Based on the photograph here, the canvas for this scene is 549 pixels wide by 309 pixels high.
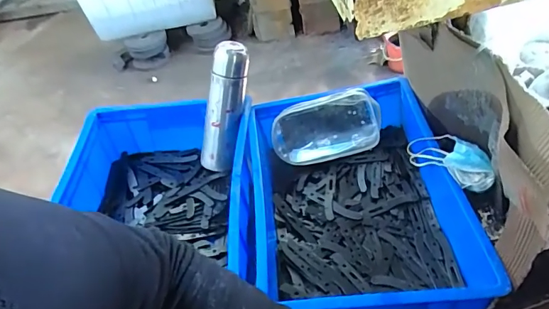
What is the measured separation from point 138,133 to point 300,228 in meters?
0.372

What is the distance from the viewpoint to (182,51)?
214.9cm

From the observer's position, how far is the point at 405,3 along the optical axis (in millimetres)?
376

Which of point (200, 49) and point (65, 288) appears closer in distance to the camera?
point (65, 288)

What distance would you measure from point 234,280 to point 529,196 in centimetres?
30.5

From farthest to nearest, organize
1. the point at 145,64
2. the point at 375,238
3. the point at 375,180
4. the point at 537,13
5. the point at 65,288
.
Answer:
the point at 145,64 > the point at 375,180 > the point at 375,238 > the point at 537,13 > the point at 65,288

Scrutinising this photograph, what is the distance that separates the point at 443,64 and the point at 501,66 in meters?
0.134

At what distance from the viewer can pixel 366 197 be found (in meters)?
0.708

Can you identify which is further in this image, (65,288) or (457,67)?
(457,67)

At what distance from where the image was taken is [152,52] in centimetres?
202.3

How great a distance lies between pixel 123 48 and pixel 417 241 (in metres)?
1.849

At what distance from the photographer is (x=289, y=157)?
0.762 m

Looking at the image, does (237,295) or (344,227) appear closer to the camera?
(237,295)

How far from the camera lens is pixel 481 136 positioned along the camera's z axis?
56.8cm

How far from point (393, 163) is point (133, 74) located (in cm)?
173.3

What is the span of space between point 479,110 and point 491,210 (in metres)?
0.170

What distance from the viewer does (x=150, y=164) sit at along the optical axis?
839 mm

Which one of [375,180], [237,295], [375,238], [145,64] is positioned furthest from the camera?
[145,64]

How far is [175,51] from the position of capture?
2163mm

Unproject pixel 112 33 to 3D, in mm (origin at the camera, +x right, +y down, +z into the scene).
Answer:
(-766, -580, 2036)

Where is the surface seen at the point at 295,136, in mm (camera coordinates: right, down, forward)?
(39, -33, 761)

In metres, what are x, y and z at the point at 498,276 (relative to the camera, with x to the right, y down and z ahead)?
(0.267, 0.145, 0.479)

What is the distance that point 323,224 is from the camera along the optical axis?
68.5 centimetres
